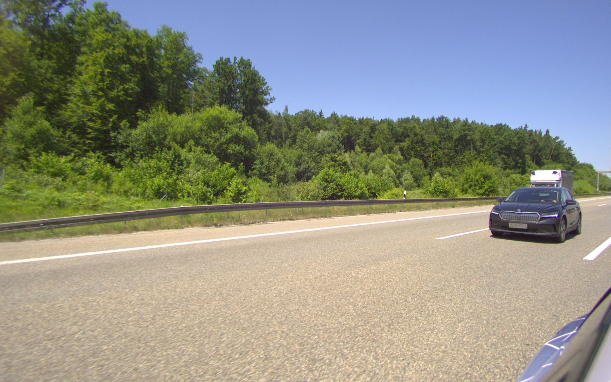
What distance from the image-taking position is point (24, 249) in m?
7.55

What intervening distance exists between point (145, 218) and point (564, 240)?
43.9ft

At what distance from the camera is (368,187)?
38.5 m

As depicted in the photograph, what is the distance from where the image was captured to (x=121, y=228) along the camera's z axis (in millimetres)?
10435

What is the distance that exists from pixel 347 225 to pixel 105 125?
123ft

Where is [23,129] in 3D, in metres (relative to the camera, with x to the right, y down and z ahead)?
(-26.03, -5.23, 29.56)

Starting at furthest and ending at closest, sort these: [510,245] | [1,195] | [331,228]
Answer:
[1,195] → [331,228] → [510,245]

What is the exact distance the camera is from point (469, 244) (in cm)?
845

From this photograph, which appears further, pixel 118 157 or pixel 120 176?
pixel 118 157

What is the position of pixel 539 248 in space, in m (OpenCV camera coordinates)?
(5.97, 1.48, 7.91)

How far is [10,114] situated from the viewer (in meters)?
32.8

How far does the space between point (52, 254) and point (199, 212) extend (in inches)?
226

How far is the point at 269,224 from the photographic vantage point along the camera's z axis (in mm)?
13175

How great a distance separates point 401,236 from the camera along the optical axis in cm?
972

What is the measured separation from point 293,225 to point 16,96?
39.9m

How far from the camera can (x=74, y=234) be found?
959 cm

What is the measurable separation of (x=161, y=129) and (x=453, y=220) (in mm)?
36936

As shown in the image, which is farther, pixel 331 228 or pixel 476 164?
pixel 476 164

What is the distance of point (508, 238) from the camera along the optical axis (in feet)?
31.0

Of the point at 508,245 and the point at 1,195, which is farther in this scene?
the point at 1,195

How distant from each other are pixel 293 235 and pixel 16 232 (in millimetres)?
7825

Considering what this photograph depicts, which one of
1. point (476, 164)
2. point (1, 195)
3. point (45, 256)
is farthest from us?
point (476, 164)

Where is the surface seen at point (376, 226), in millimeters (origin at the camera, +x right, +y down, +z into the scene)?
(2953, 1474, 12458)
